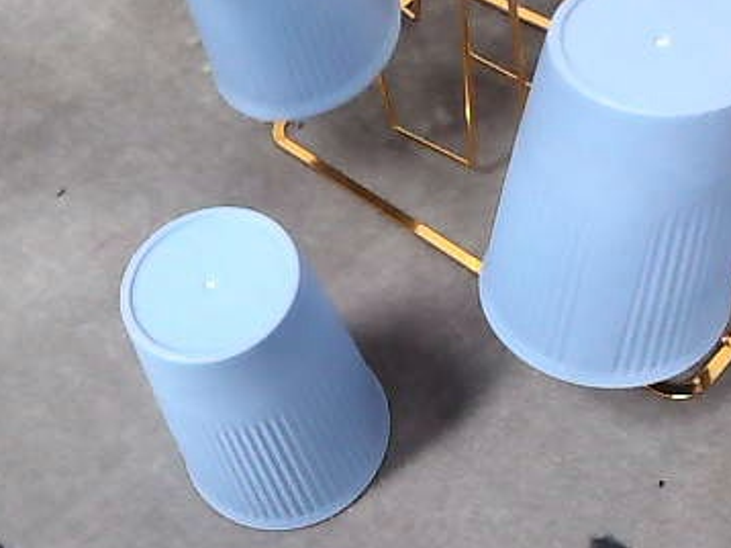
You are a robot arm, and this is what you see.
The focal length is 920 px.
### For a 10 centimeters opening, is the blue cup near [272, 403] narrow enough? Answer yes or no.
Yes

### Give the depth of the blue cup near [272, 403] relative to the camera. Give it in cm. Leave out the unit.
28.2

